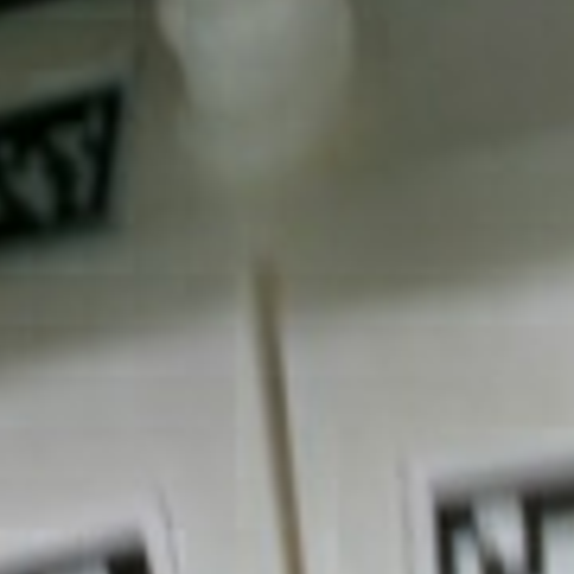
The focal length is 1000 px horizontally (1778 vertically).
I'm checking: the point at <500, 130> further than 0.08 metres from the camera?
A. Yes
B. No
A
How far into the scene is the cabinet near <290, 302>, counting from the camera?
A. 0.107 metres
B. 0.052 metres
C. 0.025 metres
A
Straight-line distance, the point at <500, 277> to the cabinet near <290, 302>?
0.022 metres.
